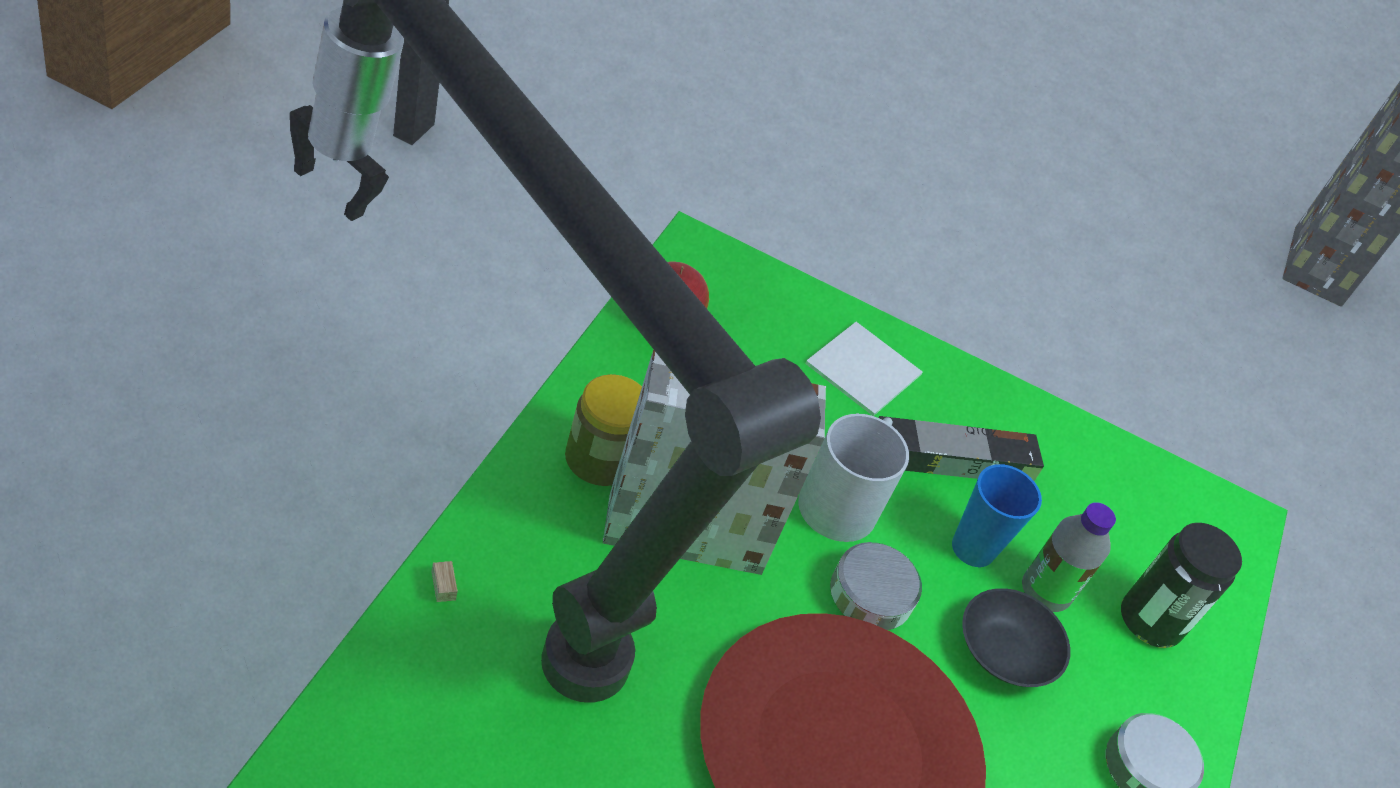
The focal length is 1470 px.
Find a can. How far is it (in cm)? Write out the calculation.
Position in the image: (1153, 754)
Endpoints: (1106, 750), (1199, 750)
Apparent size = 1199 - 1106 = 93 px
Physical size ~ 8.9 cm
Distance = focal length * physical size / apparent size = 1470 * 8.9 / 93 = 140.7 cm
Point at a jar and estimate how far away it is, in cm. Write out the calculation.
Position in the image: (1181, 585)
Endpoints: (1136, 636), (1225, 533)
Apparent size = sqrt((1225 - 1136)**2 + (636 - 533)**2) = 136 px
Physical size ~ 13.9 cm
Distance = focal length * physical size / apparent size = 1470 * 13.9 / 136 = 150.2 cm
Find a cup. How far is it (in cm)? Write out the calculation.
Position in the image: (989, 524)
Endpoints: (955, 552), (1025, 474)
Apparent size = sqrt((1025 - 955)**2 + (552 - 474)**2) = 105 px
Physical size ~ 10.7 cm
Distance = focal length * physical size / apparent size = 1470 * 10.7 / 105 = 149.8 cm
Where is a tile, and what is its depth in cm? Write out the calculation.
Position in the image: (864, 368)
Endpoints: (831, 342), (898, 394)
Apparent size = sqrt((898 - 831)**2 + (394 - 342)**2) = 85 px
Physical size ~ 9.6 cm
Distance = focal length * physical size / apparent size = 1470 * 9.6 / 85 = 166.0 cm
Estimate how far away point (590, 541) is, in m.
1.411
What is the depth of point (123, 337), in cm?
256.2
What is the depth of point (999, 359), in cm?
303.8
